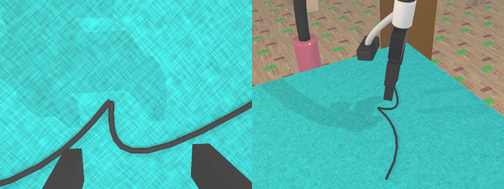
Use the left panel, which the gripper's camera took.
Give the 3D distance separating the surface at (139, 168) and the surface at (226, 8).
a: 0.165 m
b: 0.092 m
-> a
If I drew a straight line from the surface at (49, 60) to the surface at (115, 103), how long would it be?
a: 0.067 m
b: 0.031 m
-> a
Estimate how far from the lens the surface at (115, 103) is.
a: 0.427 m
b: 0.167 m
c: 0.683 m
d: 0.267 m
-> b
Please give distance of the surface at (91, 74) from the surface at (51, 168).
a: 0.200 m
b: 0.091 m
-> b
